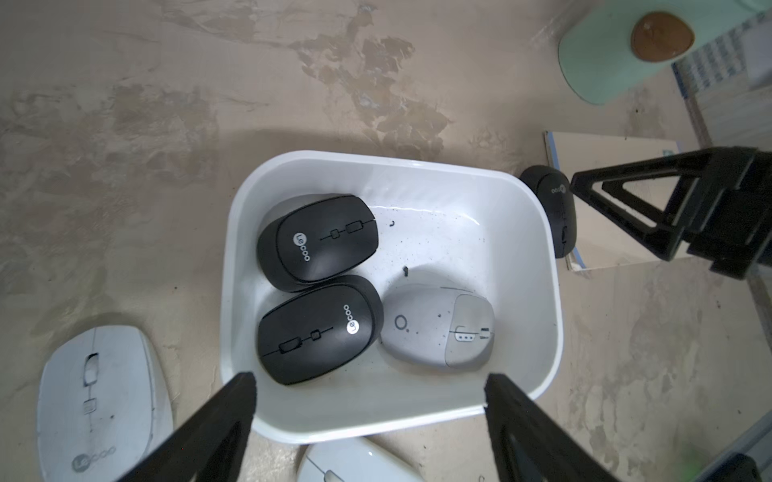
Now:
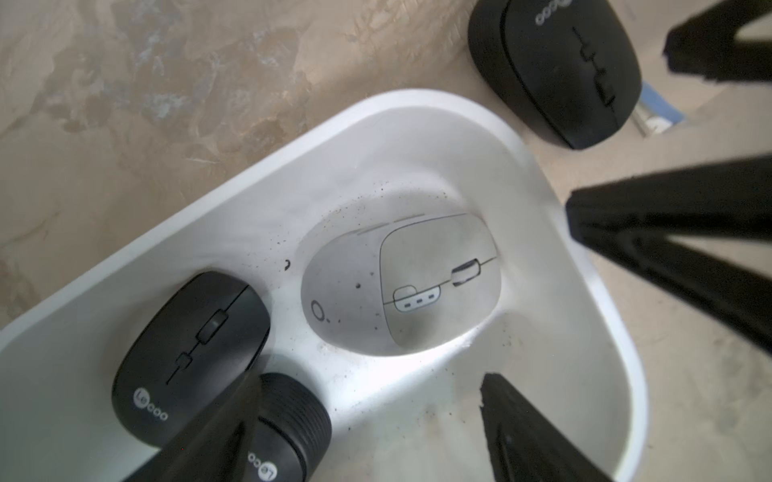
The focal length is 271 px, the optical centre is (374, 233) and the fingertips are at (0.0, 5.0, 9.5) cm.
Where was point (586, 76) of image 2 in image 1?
[560, 225]
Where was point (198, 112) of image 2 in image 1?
[382, 118]
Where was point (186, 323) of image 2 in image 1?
[341, 215]
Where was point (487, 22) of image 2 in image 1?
[529, 178]
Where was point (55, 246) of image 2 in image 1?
[256, 121]
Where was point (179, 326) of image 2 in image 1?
[336, 213]
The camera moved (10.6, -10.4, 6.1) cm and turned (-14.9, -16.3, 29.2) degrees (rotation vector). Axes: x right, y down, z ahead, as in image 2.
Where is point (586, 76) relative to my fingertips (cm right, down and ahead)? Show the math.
Match in image 1: (560, 225)
Lens distortion: small, but non-square pixels can throw off triangulation
Depth ≈ 12.3 cm
Right of the camera ≈ 9.7 cm
Down from the camera ≈ -6.7 cm
From the fingertips = (right, down, depth) - fingertips = (9.7, -6.7, 12.3) - (0.0, 5.0, 9.5) = (9.7, -11.7, 2.8) cm
Between the fingers? no
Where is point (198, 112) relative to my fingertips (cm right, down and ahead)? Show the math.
Match in image 1: (382, 118)
Lens distortion: small
Without the rotation = (382, 118) rotated by (14.9, 16.3, -29.2) degrees = (377, 14)
Shift in x = 377 - 198 = 179 px
Pixels from centre = 377 - 374 = 3 px
Depth = (focal length · move right - pixels from centre · move ahead) / shift = (271 · 10.6 - 3 · 6.1) / 179 = (2872.6 - 18.3) / 179 = 2854.3 / 179 = 15.9 cm
Right of the camera ≈ -10.3 cm
Down from the camera ≈ -6.7 cm
From the fingertips = (right, down, depth) - fingertips = (-10.3, -6.7, 15.9) - (0.0, 5.0, 9.5) = (-10.3, -11.7, 6.4) cm
Between the fingers? no
